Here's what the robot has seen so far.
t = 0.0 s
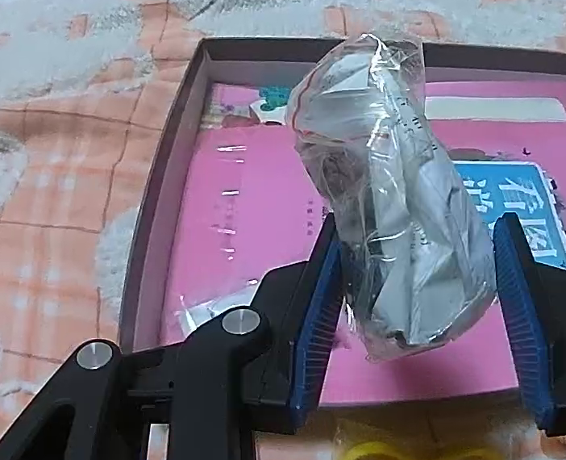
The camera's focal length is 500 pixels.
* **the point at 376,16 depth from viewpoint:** 381 millimeters
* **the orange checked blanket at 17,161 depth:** 299 millimeters
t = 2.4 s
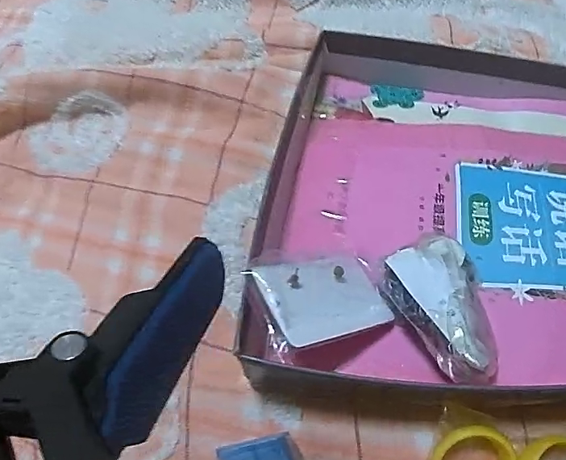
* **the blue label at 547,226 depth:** 257 millimeters
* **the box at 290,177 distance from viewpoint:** 279 millimeters
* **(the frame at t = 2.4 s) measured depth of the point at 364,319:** 223 millimeters
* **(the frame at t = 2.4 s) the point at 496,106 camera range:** 319 millimeters
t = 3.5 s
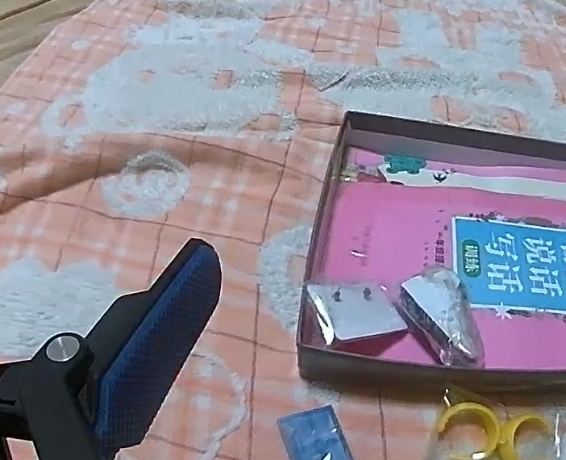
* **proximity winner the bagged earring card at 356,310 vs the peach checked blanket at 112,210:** the bagged earring card
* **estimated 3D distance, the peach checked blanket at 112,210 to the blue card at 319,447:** 238 millimeters
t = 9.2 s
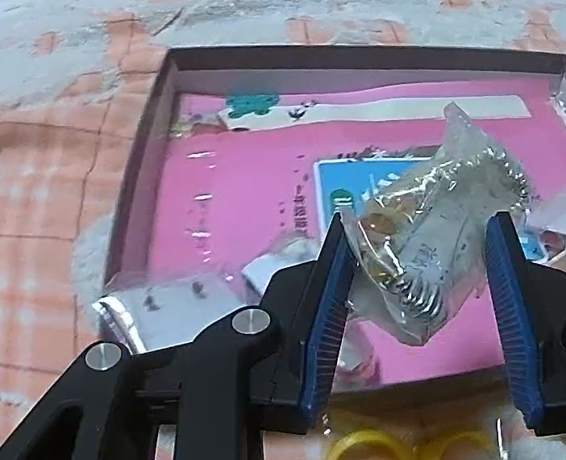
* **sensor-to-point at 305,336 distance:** 87 millimeters
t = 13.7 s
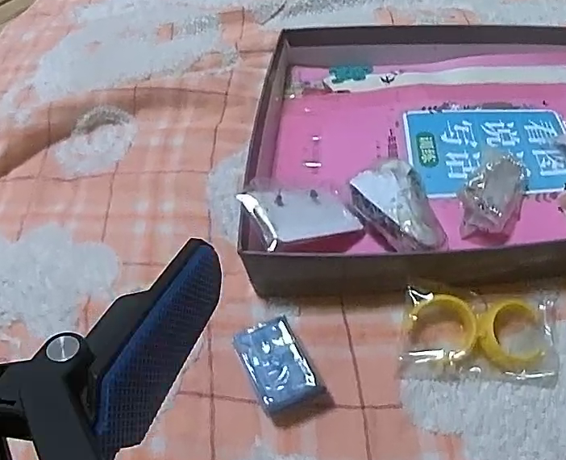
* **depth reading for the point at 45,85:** 452 millimeters
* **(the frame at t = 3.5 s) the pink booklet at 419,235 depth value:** 365 millimeters
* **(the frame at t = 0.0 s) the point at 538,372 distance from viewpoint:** 70 millimeters
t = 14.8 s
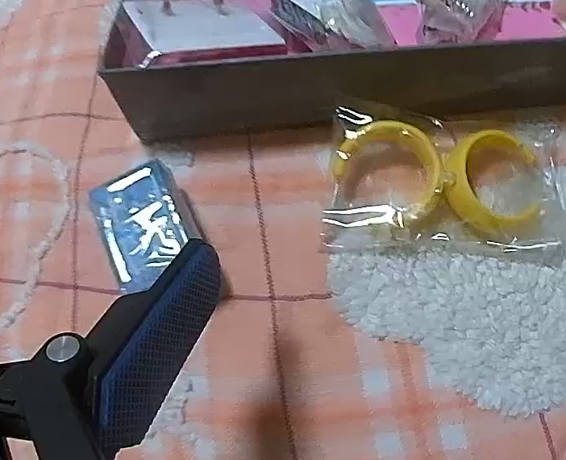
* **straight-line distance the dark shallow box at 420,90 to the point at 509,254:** 66 millimeters
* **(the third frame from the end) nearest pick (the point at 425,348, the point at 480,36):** the point at 425,348
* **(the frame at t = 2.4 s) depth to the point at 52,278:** 256 millimeters
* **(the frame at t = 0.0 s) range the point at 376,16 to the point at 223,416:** 383 millimeters
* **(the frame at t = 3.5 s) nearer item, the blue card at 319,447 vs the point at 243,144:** the blue card at 319,447
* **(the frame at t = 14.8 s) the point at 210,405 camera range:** 155 millimeters
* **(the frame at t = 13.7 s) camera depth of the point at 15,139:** 374 millimeters
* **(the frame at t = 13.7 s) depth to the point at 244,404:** 246 millimeters
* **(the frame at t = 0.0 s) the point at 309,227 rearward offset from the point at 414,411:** 80 millimeters
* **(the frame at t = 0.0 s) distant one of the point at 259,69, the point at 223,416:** the point at 259,69
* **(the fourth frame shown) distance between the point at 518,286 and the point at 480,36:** 377 millimeters
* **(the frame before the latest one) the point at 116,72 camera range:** 448 millimeters
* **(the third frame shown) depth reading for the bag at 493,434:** 252 millimeters
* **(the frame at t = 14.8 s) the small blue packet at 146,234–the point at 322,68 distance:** 80 millimeters
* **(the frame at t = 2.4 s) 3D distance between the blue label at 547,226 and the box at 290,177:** 150 millimeters
